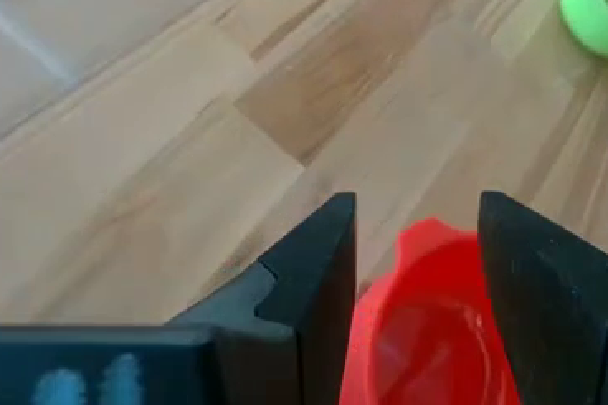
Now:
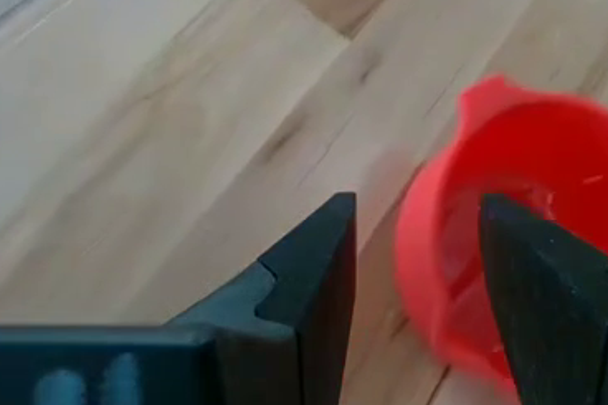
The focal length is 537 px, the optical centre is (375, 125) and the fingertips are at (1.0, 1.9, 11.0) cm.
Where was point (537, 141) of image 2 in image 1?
[465, 271]
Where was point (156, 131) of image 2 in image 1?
[125, 250]
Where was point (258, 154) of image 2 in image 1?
[217, 273]
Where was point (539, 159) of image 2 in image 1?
[467, 285]
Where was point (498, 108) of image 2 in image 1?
[429, 248]
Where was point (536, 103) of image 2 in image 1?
[462, 241]
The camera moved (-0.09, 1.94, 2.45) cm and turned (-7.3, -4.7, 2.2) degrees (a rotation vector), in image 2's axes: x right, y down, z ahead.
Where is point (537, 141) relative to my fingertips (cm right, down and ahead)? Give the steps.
Same point in image 1: (465, 271)
Lens distortion: small
Corrected for the turn = (465, 271) rotated by (7.3, 4.7, -2.2) degrees = (512, 197)
Shift in y = 197 - 141 = 56 px
Pixels from centre = 197 - 125 = 72 px
Depth = (focal length × move down - pixels from centre × move ahead) / shift = (537 × 1.94 - 72 × 2.45) / 56 = (1041.78 - 176.4) / 56 = 865.38 / 56 = 15.5 cm
Right of the camera = (x - centre x) × depth / focal length = (537 - 375) × 15.5 / 537 = 4.7 cm
Down from the camera = (y - centre y) × depth / focal length = (141 - 125) × 15.5 / 537 = 0.5 cm
Offset = (right, down, depth) - fingertips = (4.7, 0.5, 15.5) - (1.0, 1.9, 11.0) = (3.7, -1.4, 4.5) cm
Is that point where the fingertips would close? no
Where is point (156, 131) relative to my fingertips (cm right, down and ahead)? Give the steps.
Same point in image 1: (125, 250)
Lens distortion: small
Corrected for the turn = (125, 250) rotated by (7.3, 4.7, -2.2) degrees = (185, 185)
Shift in y = 185 - 131 = 54 px
Pixels from centre = 185 - 125 = 60 px
Depth = (focal length × move down - pixels from centre × move ahead) / shift = (537 × 1.94 - 60 × 2.45) / 54 = (1041.78 - 147) / 54 = 894.78 / 54 = 16.6 cm
Right of the camera = (x - centre x) × depth / focal length = (156 - 375) × 16.6 / 537 = -6.8 cm
Down from the camera = (y - centre y) × depth / focal length = (131 - 125) × 16.6 / 537 = 0.2 cm
Offset = (right, down, depth) - fingertips = (-6.8, 0.2, 16.6) - (1.0, 1.9, 11.0) = (-7.8, -1.7, 5.6) cm
Is that point where the fingertips would close? no
